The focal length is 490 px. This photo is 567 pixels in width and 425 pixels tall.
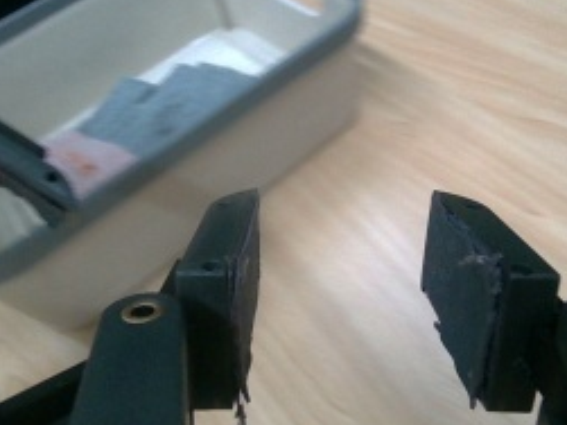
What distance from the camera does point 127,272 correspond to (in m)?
0.274

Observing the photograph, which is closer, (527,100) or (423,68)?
(527,100)

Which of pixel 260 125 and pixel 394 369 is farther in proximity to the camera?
pixel 260 125

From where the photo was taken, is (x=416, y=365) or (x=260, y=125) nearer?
(x=416, y=365)

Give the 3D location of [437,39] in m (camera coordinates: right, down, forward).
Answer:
(0.119, -0.134, 0.375)

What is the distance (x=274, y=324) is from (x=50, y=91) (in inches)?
9.90

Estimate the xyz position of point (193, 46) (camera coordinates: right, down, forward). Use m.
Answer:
(-0.077, -0.142, 0.421)

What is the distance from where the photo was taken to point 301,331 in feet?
0.853

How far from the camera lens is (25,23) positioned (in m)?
0.339

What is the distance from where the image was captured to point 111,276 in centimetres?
26.8

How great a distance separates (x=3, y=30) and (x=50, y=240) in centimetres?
19.7

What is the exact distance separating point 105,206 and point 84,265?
1.55 inches

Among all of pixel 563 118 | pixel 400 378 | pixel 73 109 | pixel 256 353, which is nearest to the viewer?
pixel 400 378

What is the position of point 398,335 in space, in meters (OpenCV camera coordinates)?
(0.059, 0.063, 0.248)

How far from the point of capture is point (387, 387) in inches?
9.26

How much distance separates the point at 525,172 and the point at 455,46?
0.128 m

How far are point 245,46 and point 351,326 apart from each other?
257 millimetres

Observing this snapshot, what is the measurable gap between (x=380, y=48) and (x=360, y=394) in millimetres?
262

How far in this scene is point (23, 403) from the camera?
0.063 metres

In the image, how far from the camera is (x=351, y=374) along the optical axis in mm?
242

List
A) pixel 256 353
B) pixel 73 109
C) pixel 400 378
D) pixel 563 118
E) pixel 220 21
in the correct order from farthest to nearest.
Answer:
pixel 220 21 > pixel 73 109 > pixel 563 118 > pixel 256 353 > pixel 400 378

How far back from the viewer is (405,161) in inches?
12.27

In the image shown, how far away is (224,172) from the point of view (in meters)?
0.276
